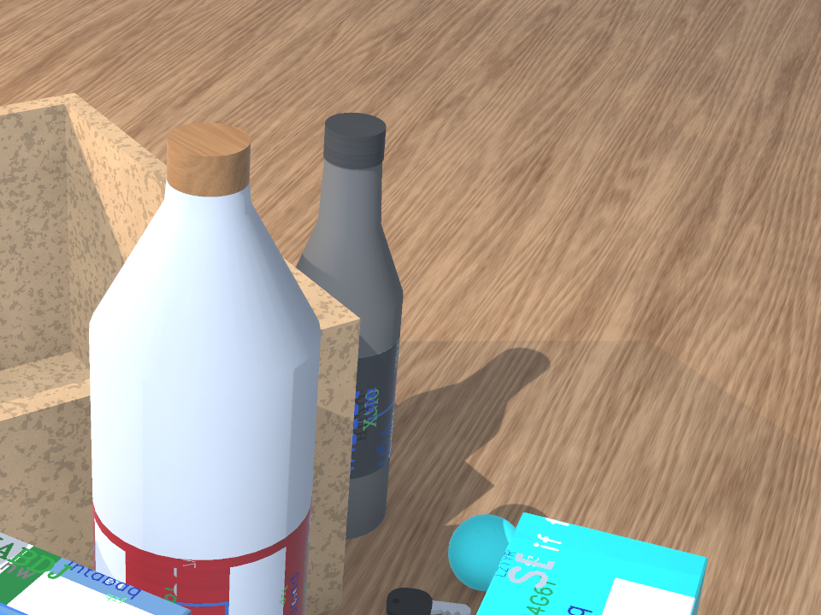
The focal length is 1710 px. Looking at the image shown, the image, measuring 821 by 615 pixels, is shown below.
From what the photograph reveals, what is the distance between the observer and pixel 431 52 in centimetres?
157.5

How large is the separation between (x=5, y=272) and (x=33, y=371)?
0.07 metres

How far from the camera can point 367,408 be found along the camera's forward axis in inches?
34.93

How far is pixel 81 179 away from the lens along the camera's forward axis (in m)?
0.99

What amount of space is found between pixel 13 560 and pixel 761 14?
1.28 m

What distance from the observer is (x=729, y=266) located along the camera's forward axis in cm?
124.2

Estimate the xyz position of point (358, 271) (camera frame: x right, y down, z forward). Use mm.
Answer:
(-26, -18, 853)

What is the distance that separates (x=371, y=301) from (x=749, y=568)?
260 mm

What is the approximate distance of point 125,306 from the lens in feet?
2.06

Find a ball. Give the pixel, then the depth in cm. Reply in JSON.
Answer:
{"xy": [479, 549], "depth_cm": 87.3}

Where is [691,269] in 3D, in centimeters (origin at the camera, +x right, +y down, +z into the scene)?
(20.3, -2.7, 123.3)

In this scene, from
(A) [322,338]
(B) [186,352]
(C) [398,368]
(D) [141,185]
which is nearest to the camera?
(B) [186,352]

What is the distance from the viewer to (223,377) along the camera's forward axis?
24.29 inches

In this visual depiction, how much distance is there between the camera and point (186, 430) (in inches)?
24.58

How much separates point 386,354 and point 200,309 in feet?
0.90

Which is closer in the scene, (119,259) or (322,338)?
(322,338)

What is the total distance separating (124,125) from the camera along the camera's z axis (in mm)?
1380

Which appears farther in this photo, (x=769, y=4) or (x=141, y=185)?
(x=769, y=4)
